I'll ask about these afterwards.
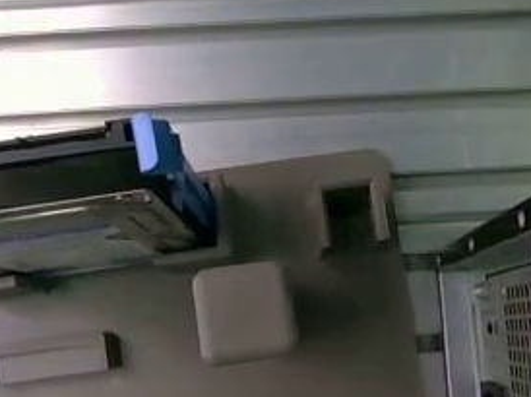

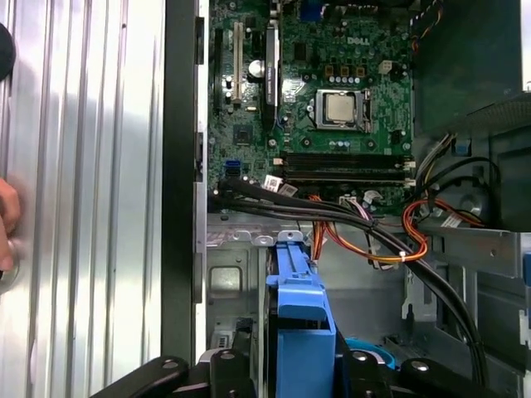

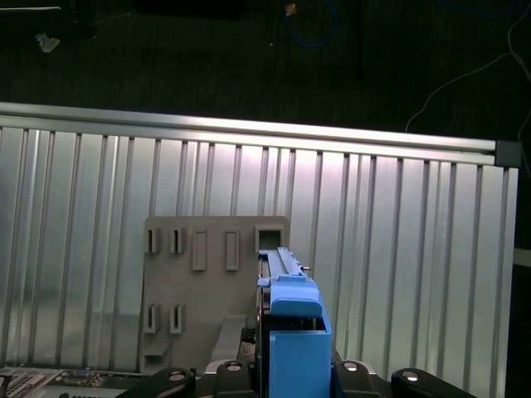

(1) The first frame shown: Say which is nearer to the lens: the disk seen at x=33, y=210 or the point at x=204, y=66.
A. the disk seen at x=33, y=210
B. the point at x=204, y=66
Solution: A
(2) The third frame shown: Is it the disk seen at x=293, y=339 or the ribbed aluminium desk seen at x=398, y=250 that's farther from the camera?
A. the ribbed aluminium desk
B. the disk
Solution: A
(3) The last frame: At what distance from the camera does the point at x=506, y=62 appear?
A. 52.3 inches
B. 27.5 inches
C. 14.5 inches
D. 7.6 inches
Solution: A
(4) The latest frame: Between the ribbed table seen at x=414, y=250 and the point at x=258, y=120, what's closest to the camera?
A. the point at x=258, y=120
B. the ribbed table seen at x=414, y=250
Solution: B
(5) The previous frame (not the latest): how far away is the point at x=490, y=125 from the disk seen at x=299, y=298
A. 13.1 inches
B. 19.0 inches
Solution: A
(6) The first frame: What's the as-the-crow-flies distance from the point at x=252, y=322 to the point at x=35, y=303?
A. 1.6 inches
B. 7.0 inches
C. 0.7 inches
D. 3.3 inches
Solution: B
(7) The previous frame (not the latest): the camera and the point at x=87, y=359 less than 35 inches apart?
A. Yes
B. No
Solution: A
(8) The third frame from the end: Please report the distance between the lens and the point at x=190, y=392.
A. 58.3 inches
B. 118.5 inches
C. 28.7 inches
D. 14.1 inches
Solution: D
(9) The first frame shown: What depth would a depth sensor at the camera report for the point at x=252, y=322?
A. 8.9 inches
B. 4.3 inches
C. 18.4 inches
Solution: A
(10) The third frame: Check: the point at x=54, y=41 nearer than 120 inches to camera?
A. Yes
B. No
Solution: A
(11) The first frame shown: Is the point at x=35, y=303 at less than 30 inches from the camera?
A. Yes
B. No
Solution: A
